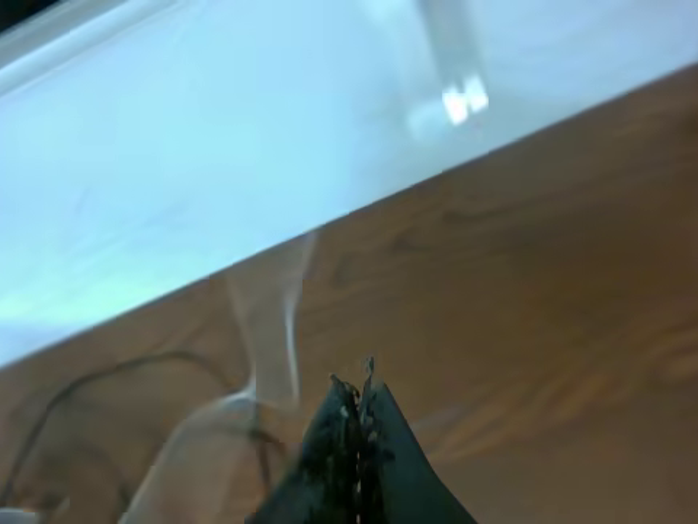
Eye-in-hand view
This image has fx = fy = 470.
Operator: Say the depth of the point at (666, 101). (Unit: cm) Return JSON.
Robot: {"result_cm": 61.4}
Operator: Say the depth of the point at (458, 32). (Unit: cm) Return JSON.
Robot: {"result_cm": 49.7}
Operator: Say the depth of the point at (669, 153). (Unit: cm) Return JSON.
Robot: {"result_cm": 57.6}
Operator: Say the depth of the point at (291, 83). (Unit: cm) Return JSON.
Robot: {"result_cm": 49.3}
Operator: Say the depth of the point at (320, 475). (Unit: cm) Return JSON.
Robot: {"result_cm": 6.1}
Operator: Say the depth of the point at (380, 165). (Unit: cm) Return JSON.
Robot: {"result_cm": 62.4}
